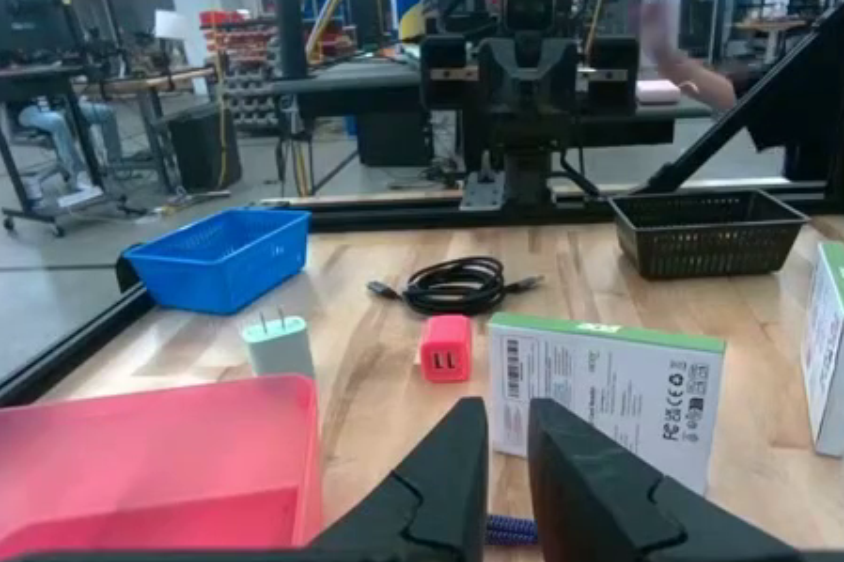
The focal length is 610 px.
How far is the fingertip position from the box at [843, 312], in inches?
Distance from the claw tips to the box at [843, 312] is estimated at 10.7 in.
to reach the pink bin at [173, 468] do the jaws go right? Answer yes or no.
no
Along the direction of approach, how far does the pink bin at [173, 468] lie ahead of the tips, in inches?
The remaining forward travel before the fingers are even with the pink bin at [173, 468] is 8.5 in.
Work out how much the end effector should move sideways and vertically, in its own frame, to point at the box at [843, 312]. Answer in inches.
The in-plane displacement from the gripper axis to the box at [843, 312] amounts to 7.4 in to the right and 1.8 in down.
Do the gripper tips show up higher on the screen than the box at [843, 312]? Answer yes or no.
No.
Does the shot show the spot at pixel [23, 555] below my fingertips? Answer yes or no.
Yes.
